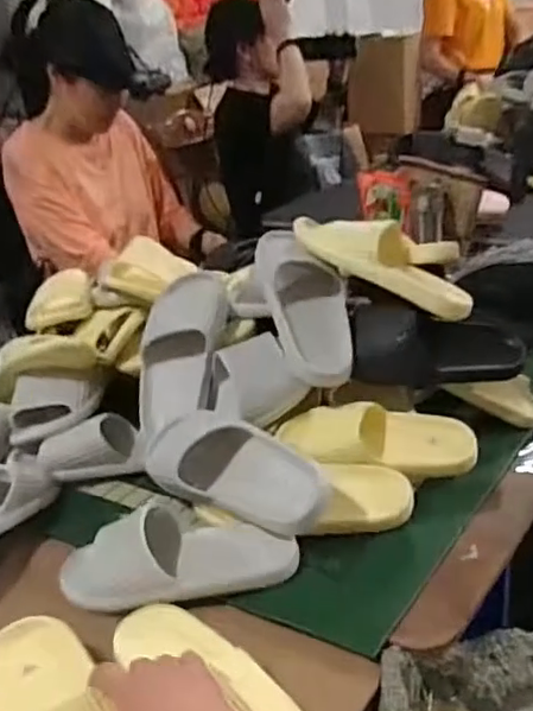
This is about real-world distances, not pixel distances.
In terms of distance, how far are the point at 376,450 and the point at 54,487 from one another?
42.8cm

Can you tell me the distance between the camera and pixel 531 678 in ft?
2.163

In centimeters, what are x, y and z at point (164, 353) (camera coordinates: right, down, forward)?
(-13.6, 0.1, 97.1)

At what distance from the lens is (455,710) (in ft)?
2.154

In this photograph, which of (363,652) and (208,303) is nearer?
(363,652)

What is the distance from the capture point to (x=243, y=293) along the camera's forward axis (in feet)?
3.356

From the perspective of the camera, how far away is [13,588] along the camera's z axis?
80.2cm

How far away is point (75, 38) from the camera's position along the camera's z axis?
1.735 m

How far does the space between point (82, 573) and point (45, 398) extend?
378mm

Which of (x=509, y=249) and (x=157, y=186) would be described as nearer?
(x=509, y=249)

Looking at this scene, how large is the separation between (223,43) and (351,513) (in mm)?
2082

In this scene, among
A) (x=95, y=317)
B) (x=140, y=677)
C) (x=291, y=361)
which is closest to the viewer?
(x=140, y=677)

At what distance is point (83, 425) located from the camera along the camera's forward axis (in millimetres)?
967

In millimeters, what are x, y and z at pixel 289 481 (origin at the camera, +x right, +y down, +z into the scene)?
(25, 139, 753)

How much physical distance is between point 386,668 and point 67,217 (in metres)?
1.356

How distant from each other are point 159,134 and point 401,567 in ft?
6.548

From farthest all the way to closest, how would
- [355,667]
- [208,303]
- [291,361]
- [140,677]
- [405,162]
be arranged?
1. [405,162]
2. [208,303]
3. [291,361]
4. [355,667]
5. [140,677]

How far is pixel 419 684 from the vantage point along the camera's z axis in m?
0.609

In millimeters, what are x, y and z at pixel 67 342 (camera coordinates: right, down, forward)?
(-290, -13, 1071)

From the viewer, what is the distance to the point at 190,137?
2.627 metres

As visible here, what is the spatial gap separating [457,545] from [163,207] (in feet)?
4.771

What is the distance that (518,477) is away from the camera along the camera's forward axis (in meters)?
0.876

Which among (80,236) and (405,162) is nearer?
(405,162)
